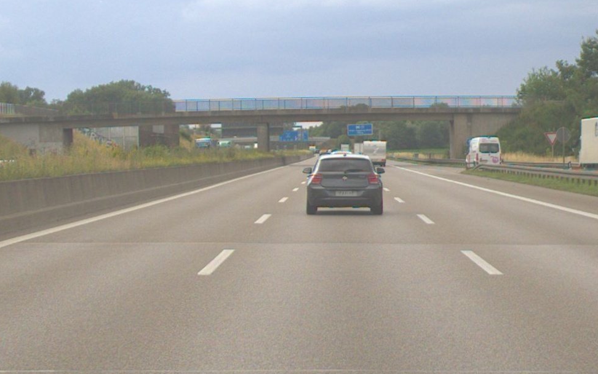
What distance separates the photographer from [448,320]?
60.1 feet

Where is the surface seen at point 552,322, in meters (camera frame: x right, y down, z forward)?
(2.18, 1.16, 18.15)

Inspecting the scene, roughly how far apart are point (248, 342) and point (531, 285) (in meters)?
7.47

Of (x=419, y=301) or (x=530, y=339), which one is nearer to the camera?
(x=530, y=339)

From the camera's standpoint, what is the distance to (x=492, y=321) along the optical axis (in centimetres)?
1829

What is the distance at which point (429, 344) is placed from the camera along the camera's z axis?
16188mm

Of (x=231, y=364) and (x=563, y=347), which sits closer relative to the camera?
(x=231, y=364)

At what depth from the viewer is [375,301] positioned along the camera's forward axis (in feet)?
66.8

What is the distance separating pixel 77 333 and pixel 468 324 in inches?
133

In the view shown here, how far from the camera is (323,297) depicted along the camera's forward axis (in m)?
21.1

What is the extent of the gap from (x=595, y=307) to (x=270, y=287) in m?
4.25

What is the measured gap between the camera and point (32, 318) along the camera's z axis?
18312 mm

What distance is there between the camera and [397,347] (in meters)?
15.8

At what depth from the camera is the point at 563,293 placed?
846 inches

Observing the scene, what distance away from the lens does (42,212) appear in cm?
3954

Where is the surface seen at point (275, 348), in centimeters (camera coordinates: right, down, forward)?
(-17, 120, 1577)

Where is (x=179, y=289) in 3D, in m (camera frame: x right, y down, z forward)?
(-1.25, 1.07, 22.12)

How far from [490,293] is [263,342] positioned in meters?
5.78

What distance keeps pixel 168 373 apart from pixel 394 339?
291 centimetres

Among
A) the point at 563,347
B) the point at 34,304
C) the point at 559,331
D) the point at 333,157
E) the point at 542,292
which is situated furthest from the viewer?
the point at 333,157

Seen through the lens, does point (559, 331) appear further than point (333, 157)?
No

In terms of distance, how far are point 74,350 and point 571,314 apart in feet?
17.1

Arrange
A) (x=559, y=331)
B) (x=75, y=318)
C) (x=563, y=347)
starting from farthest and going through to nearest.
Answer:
(x=75, y=318) > (x=559, y=331) > (x=563, y=347)
